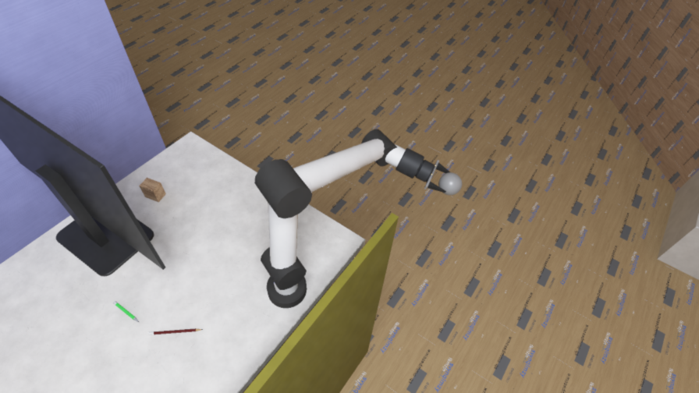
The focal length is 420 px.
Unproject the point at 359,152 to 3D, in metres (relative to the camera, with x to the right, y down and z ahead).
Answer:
(0.024, -0.109, 1.052)

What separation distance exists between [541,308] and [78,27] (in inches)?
82.85

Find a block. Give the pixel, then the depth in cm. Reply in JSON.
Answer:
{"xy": [152, 189], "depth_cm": 120.4}

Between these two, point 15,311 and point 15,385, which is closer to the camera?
point 15,385

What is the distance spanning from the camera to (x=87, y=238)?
3.767 feet

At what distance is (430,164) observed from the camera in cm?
121.6

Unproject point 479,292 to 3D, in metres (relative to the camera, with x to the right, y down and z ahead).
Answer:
(0.622, 0.457, 2.030)

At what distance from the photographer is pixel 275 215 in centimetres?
80.4

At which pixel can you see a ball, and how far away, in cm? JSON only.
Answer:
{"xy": [450, 183], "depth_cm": 119.8}

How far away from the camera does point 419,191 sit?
2403mm

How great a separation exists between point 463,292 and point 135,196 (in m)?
1.481

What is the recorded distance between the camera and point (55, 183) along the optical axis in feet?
3.065

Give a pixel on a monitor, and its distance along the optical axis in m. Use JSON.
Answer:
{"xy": [79, 194], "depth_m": 0.966}

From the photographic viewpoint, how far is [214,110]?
2.755m

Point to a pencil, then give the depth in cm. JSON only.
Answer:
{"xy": [173, 331], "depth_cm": 100.3}

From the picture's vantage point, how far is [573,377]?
180.0 centimetres

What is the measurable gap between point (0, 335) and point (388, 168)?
1.903m

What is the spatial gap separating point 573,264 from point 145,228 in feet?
6.481

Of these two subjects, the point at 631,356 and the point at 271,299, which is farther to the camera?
the point at 631,356

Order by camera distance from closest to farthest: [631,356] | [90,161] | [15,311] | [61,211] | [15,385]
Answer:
[90,161] < [15,385] < [15,311] < [61,211] < [631,356]

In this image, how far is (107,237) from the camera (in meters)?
1.152
